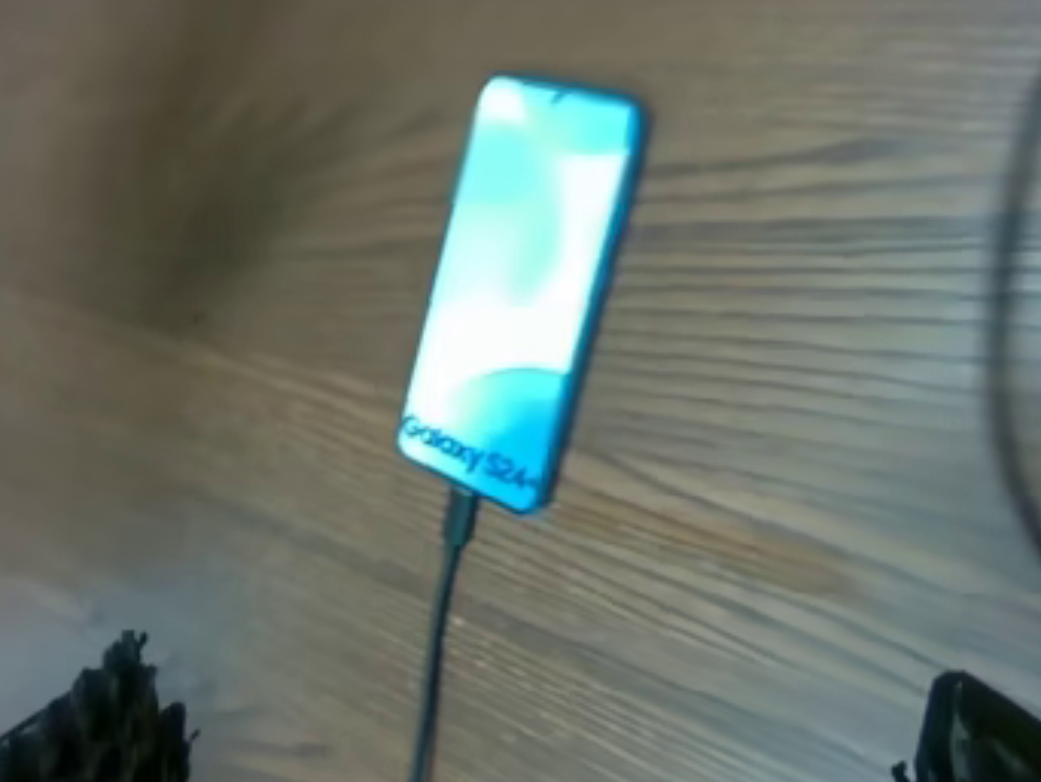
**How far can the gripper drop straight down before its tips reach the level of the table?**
23.4 cm

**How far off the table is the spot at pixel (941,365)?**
0.0 cm

